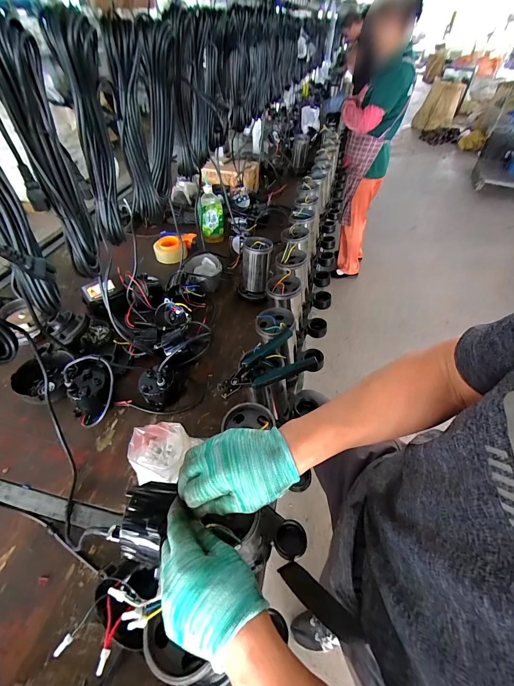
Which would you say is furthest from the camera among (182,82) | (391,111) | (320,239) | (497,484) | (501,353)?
(391,111)

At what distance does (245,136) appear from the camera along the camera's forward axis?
6.388ft

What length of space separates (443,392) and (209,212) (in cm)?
102.7

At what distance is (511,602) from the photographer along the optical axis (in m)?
0.18

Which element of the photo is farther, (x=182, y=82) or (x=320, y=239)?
(x=320, y=239)

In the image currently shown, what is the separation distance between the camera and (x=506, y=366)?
10.97 inches

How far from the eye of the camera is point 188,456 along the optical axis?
14.31 inches

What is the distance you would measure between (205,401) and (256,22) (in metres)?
1.25

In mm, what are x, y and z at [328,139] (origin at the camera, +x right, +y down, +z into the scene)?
(371, -1050, 1534)

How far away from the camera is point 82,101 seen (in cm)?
47.6

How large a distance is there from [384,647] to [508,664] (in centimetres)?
14.3

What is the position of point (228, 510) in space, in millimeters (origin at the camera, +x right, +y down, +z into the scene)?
(-32, 192, 339)

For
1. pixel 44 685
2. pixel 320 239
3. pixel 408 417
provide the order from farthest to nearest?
pixel 320 239 → pixel 44 685 → pixel 408 417

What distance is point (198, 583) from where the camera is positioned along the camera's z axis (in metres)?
0.28

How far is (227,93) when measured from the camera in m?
0.92

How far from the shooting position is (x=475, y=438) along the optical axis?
237 millimetres

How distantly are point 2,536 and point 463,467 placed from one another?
2.433ft

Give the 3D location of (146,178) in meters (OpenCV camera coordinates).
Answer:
(-0.250, -0.372, 0.671)

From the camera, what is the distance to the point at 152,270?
3.748 feet

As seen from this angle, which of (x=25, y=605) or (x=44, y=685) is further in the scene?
(x=25, y=605)

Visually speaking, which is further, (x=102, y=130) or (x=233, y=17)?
(x=233, y=17)

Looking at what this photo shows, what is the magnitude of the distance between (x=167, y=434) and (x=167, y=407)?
0.388ft

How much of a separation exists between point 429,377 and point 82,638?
2.090ft
